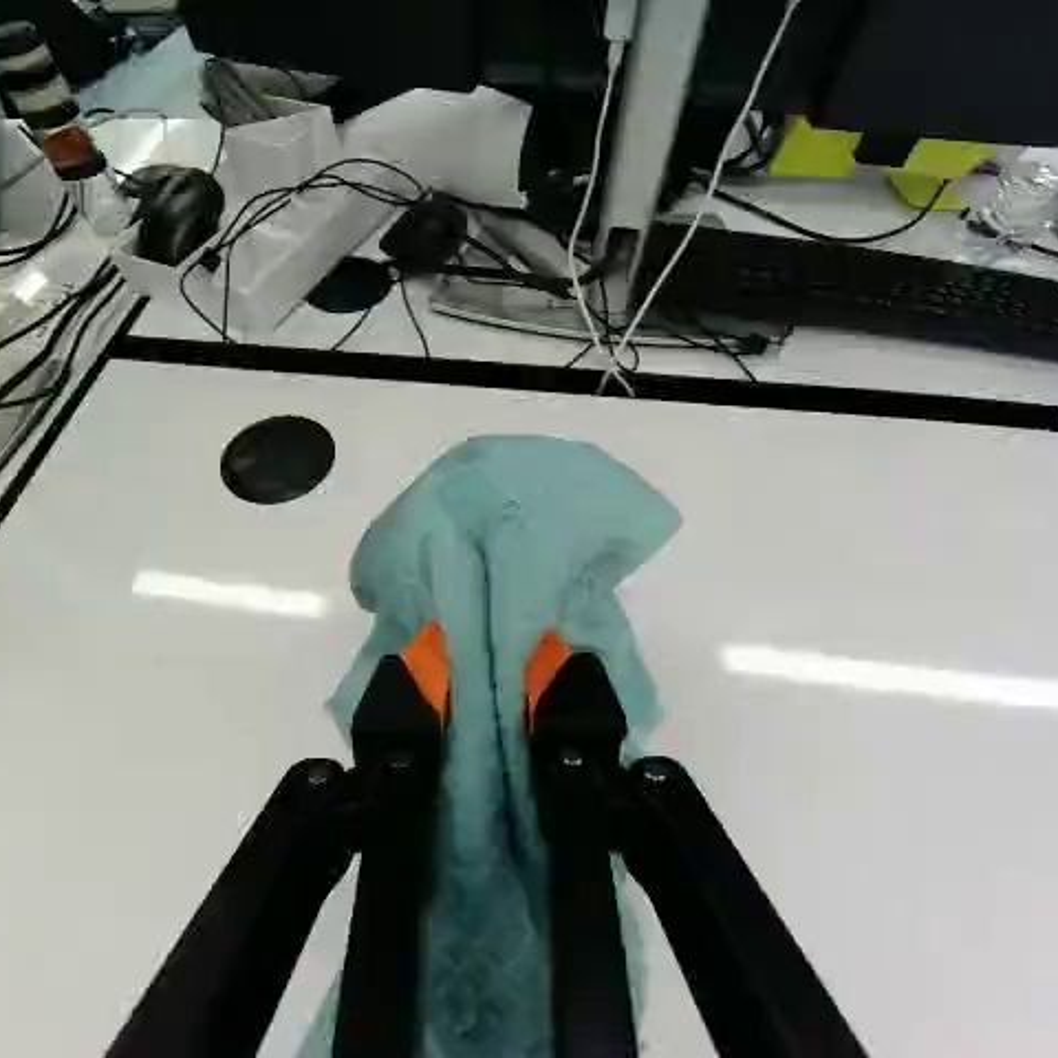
Against the green towel at pixel x=514, y=541, in depth from the camera, the keyboard at pixel x=735, y=274 is farther.
Since the green towel at pixel x=514, y=541 won't move, the black disc must go to the right in the image to meet it.
To place the keyboard at pixel x=735, y=274 at the green towel at pixel x=514, y=541, the robot would have to move it horizontally to the left in the image.
versus the green towel at pixel x=514, y=541, the black disc in camera depth: farther
In this shot, the vertical image direction of the keyboard at pixel x=735, y=274 with respect to the black disc is up.
